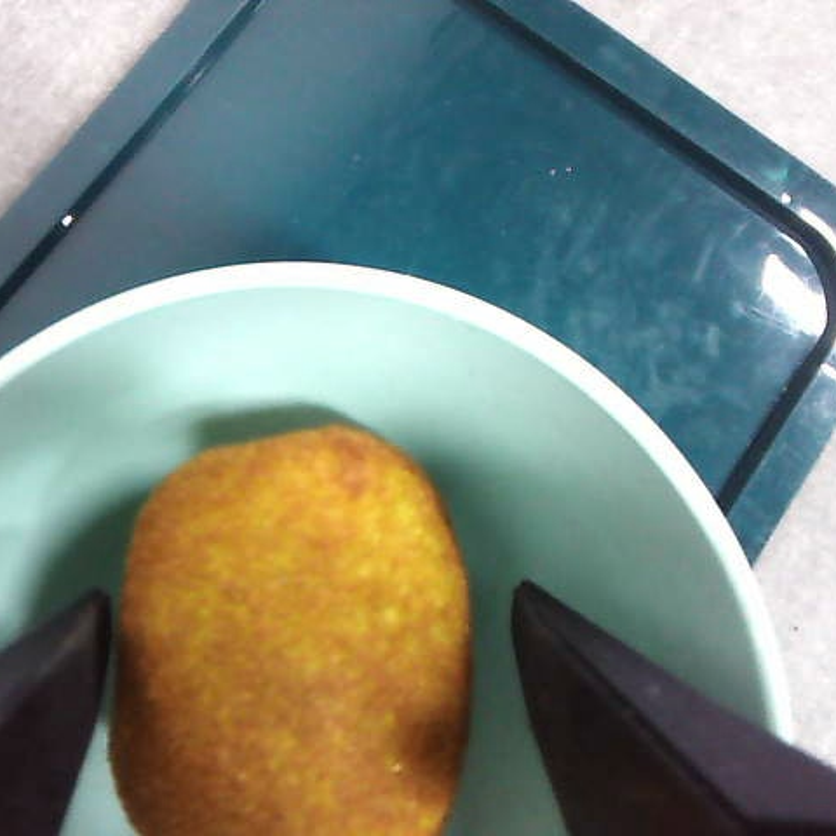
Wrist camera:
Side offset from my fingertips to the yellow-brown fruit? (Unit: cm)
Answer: Left: 0.4 cm.
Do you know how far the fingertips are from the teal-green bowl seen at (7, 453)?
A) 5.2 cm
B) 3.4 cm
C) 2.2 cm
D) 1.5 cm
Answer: A) 5.2 cm
